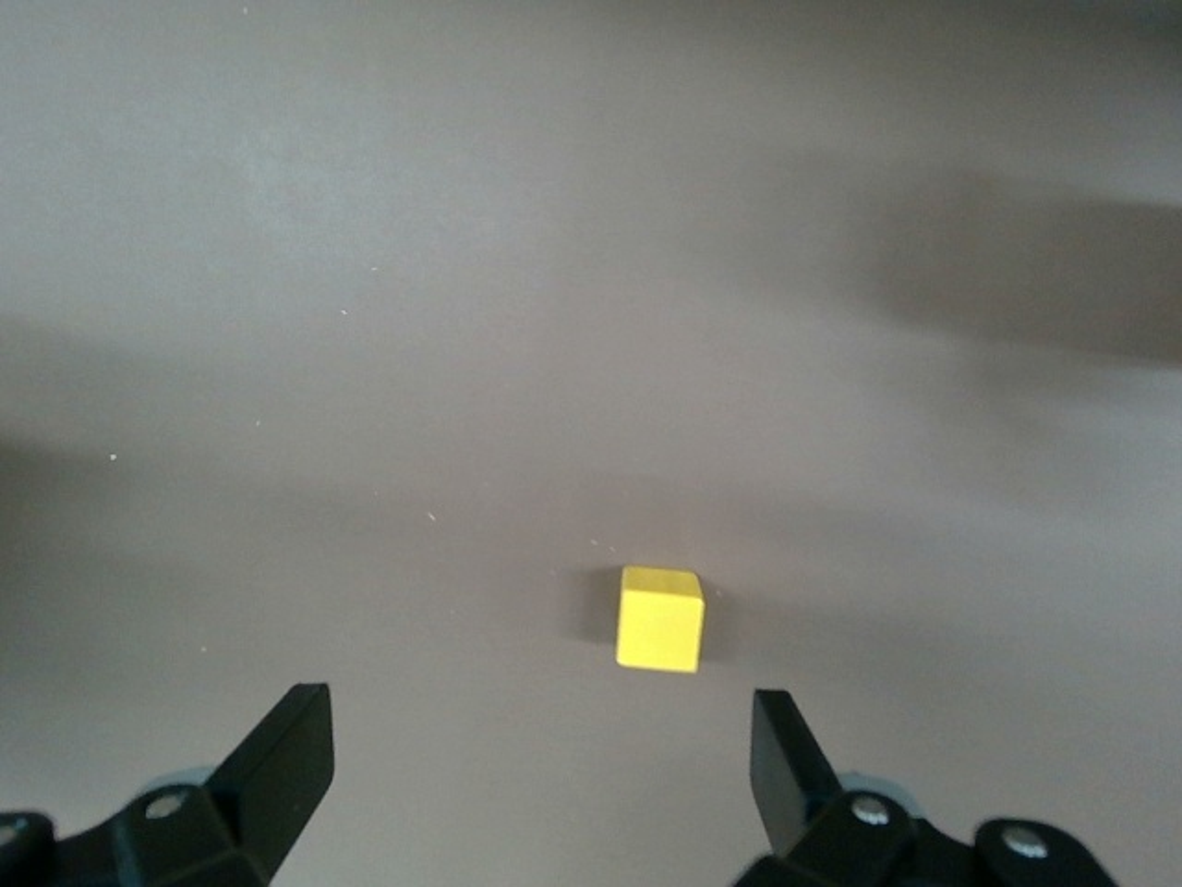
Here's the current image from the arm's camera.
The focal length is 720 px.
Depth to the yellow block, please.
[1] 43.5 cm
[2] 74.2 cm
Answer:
1
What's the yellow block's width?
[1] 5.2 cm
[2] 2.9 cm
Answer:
1
